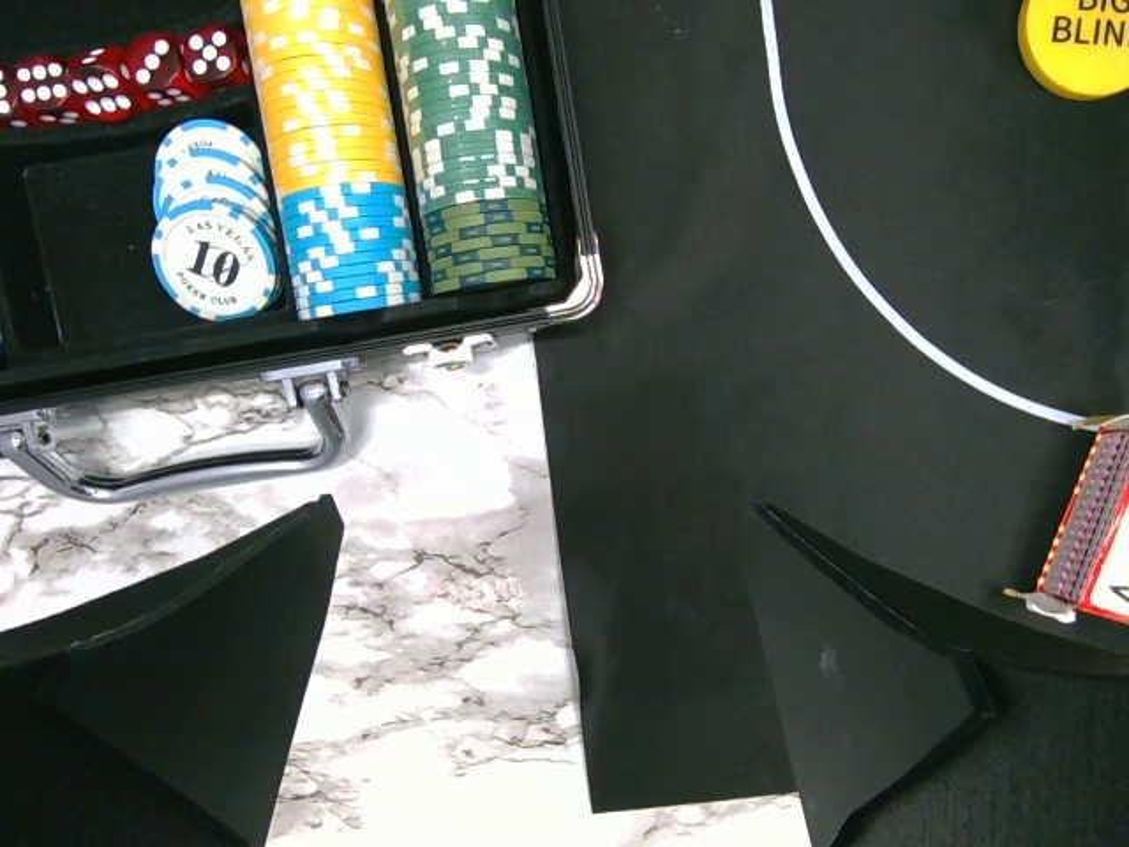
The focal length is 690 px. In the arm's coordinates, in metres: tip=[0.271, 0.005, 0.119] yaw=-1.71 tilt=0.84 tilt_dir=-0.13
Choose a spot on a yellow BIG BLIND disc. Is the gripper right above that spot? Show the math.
Yellow BIG BLIND disc: at (1071, 39)
Spot straight below the gripper: (554, 472)
Offset right in the picture ≈ 0.177 m
Offset up in the picture ≈ 0.151 m
Picture right, in the arm's axes = (cos(yaw), sin(yaw)) = (cos(-1.71), sin(-1.71)) = (-0.139, -0.990)
Picture up, in the arm's axes = (-sin(yaw), cos(yaw)) = (0.990, -0.139)
Move = offset right · picture right + offset up · picture up = 0.177 · (-0.139, -0.990) + 0.151 · (0.990, -0.139) = (0.125, -0.196) m
Goal = tip + move = (0.271, 0.005) + (0.125, -0.196) = (0.396, -0.191) m
Length of the move = √(0.125² + (-0.196)²) = 0.232 m
Lined up (within 0.02 m)? 0.232 ≥ 0.02, so no
